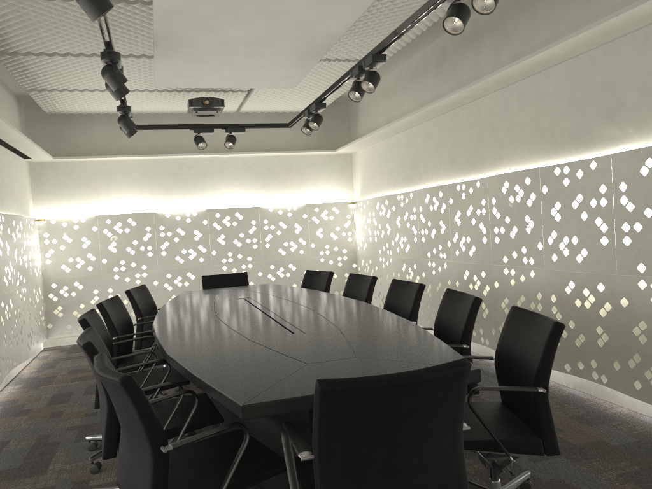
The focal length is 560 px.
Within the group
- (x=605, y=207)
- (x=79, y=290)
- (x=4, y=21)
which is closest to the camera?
(x=605, y=207)

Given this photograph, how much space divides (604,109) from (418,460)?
98.8 inches

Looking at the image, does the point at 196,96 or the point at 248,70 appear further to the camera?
the point at 196,96

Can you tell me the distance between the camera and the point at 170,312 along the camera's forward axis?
3459mm

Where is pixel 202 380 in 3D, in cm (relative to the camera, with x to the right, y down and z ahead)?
(-40, 44, 182)

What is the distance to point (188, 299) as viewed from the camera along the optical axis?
13.5 feet

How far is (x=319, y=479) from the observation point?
4.62 ft

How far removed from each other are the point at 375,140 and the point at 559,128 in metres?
2.82

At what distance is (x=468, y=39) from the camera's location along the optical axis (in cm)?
440

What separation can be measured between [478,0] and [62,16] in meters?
2.58

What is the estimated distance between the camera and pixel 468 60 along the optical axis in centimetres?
443

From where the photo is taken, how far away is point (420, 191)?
5214 millimetres

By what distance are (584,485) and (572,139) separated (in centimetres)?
200

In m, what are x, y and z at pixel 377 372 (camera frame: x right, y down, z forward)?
(0.16, 0.40, 1.77)

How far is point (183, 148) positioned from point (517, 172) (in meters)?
4.10

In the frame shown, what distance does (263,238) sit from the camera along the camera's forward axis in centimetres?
671

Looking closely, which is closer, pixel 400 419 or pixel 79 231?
pixel 400 419

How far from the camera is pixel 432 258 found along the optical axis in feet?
16.9

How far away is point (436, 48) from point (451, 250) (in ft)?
5.79

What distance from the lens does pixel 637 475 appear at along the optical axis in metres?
2.35

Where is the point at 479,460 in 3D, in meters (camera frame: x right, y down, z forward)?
(0.70, 0.99, 2.60)

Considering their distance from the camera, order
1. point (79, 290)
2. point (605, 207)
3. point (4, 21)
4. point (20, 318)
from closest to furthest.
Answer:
point (605, 207), point (4, 21), point (20, 318), point (79, 290)

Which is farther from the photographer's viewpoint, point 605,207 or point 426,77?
point 426,77
